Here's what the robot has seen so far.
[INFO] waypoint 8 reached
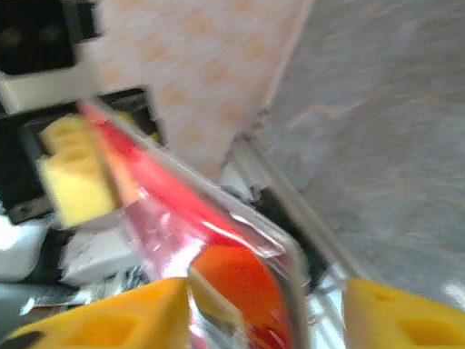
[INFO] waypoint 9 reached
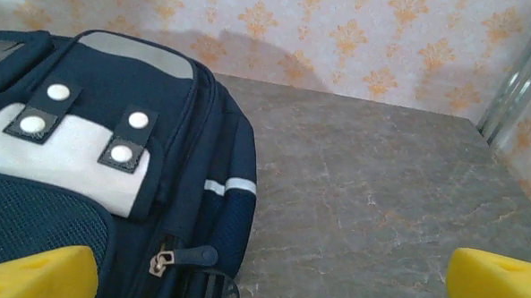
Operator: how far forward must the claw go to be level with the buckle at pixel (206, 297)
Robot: 3.1 inches.
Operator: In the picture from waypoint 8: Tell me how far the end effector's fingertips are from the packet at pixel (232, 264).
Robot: Roughly 1.0 inches.
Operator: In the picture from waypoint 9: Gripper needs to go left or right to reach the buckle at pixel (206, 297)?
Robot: I'd say left.
